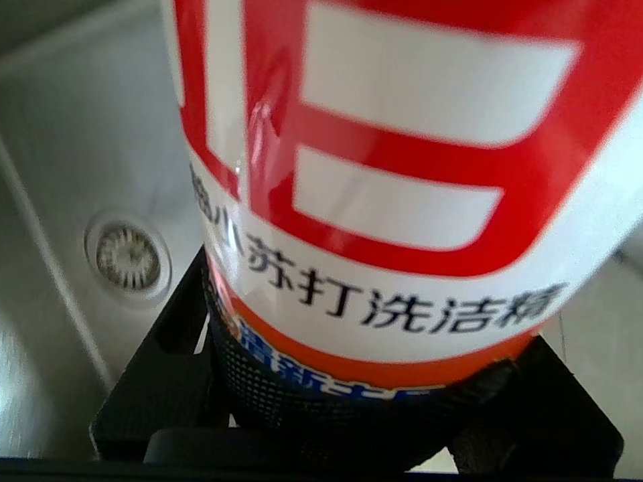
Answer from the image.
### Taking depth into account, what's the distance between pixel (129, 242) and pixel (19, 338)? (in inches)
Approx. 6.5 inches.

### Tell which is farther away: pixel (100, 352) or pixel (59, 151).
Pixel (100, 352).

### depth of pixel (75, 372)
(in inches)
Approx. 20.7 inches.

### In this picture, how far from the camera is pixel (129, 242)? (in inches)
Approx. 18.9 inches.

